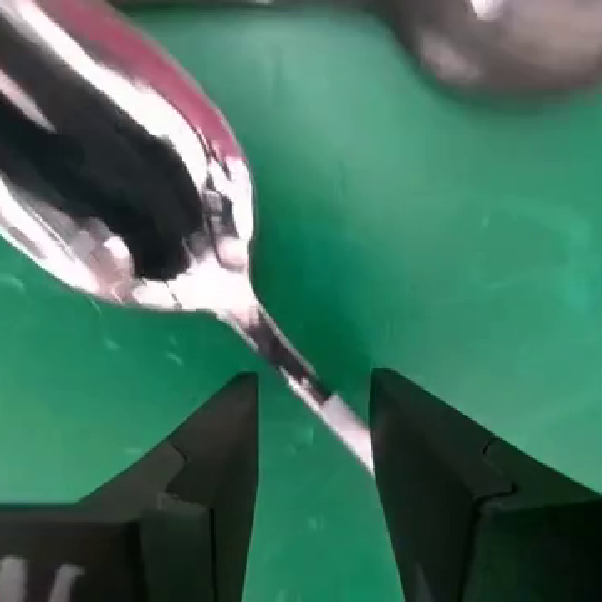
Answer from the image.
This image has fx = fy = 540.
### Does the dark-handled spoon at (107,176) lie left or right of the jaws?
From what I can see, left.

